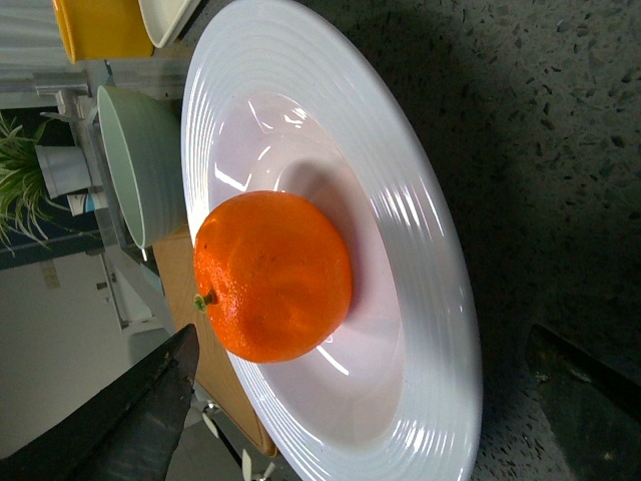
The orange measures 6 centimetres across.
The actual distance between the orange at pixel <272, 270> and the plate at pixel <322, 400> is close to 8 centimetres.
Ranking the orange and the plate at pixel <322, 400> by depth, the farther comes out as the plate.
